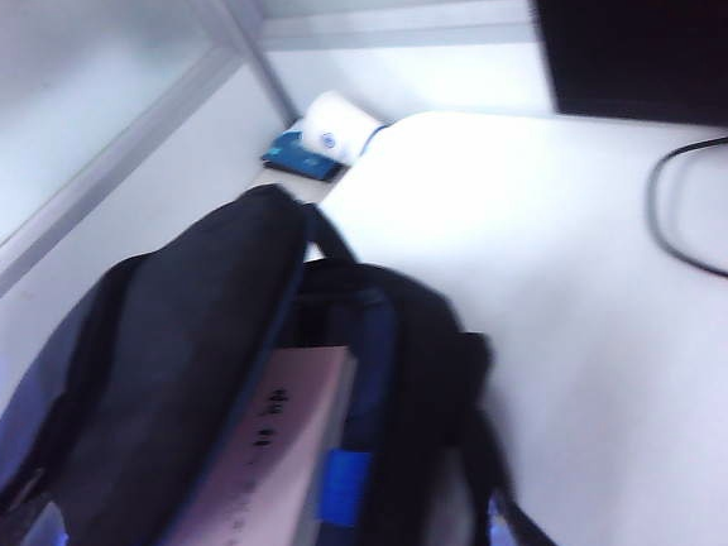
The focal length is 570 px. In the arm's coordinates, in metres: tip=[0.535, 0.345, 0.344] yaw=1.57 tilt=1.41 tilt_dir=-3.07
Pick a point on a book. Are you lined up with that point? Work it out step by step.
Book: at (287, 444)
Going straight down, the gripper lands: below the image
Gap right in the image: about -0.114 m
Gap up in the image: about 0.154 m
Image right, in the arm's axes = (cos(yaw), sin(yaw)) = (cos(1.57), sin(1.57)) = (0.001, 1.000)
Image up, in the arm's axes = (-sin(yaw), cos(yaw)) = (-1.000, 0.001)
Move = gap right * image right + gap up * image up = -0.114 * (0.001, 1.000) + 0.154 * (-1.000, 0.001) = (-0.154, -0.114) m
Goal = tip + move = (0.535, 0.345) + (-0.154, -0.114) = (0.381, 0.231) m
Length of the move = sqrt((-0.154)^2 + (-0.114)^2) = 0.192 m
Lined up (within 0.02 m)? 0.192 >= 0.02, so no
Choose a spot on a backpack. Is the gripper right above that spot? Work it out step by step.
Backpack: at (185, 333)
Going straight down, the gripper lands: below the image
Gap right in the image: about -0.127 m
Gap up in the image: about 0.170 m
Image right, in the arm's axes = (cos(yaw), sin(yaw)) = (cos(1.57), sin(1.57)) = (0.001, 1.000)
Image up, in the arm's axes = (-sin(yaw), cos(yaw)) = (-1.000, 0.001)
Move = gap right * image right + gap up * image up = -0.127 * (0.001, 1.000) + 0.170 * (-1.000, 0.001) = (-0.170, -0.127) m
Goal = tip + move = (0.535, 0.345) + (-0.170, -0.127) = (0.365, 0.218) m
Length of the move = sqrt((-0.170)^2 + (-0.127)^2) = 0.212 m
Lined up (within 0.02 m)? 0.212 >= 0.02, so no
